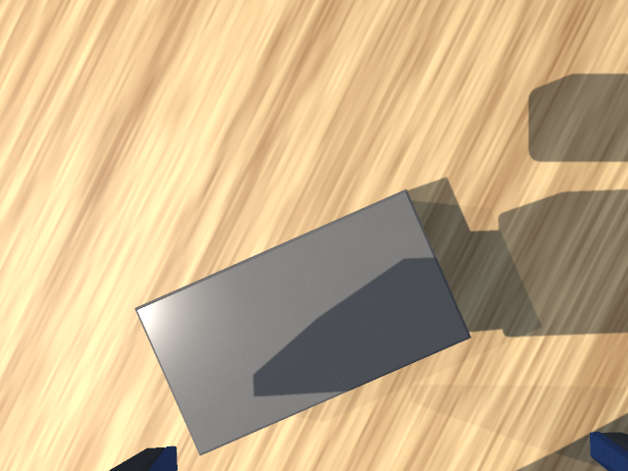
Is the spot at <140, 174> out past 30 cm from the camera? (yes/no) no
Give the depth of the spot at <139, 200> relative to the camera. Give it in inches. About 7.8 in.
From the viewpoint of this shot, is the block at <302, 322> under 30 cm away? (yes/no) yes
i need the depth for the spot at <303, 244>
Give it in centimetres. Depth: 15.2 cm.
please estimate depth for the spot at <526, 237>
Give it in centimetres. Depth: 19.7 cm.
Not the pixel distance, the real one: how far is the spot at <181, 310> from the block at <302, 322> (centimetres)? About 3.5 cm.
